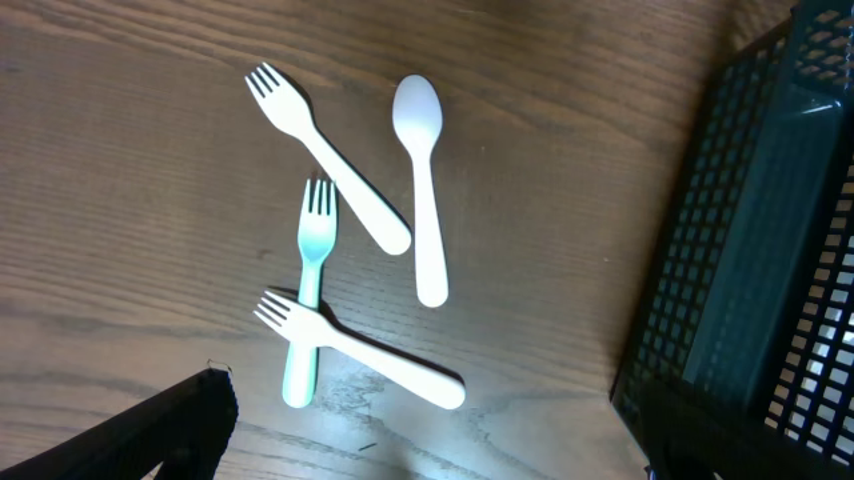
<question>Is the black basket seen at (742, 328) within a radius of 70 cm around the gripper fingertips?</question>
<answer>yes</answer>
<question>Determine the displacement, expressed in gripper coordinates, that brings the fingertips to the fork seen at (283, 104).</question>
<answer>9.9 cm to the left, 2.6 cm up, 23.1 cm forward</answer>
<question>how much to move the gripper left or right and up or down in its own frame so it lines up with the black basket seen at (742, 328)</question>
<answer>23.0 cm to the right, 12.5 cm down</answer>
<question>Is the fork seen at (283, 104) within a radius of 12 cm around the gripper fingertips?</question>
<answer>no</answer>
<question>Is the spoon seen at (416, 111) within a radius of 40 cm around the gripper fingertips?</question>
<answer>yes</answer>
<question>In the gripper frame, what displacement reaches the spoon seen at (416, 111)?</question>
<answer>0.9 cm to the left, 2.1 cm up, 23.4 cm forward</answer>
